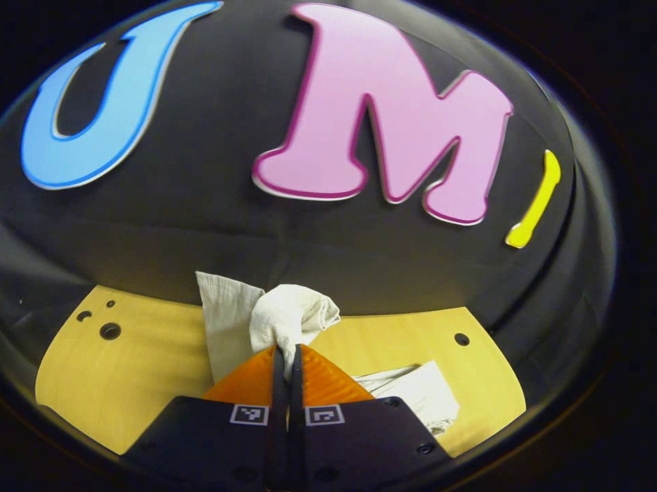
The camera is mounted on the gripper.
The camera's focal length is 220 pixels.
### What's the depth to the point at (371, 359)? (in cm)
39.9 cm

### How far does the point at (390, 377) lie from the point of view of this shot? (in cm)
34.5 cm

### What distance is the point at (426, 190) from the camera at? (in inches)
9.8 in

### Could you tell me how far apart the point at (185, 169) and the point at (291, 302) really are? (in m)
0.185 m

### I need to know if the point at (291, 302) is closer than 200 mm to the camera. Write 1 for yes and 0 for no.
1

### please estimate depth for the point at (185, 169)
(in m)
0.179 m

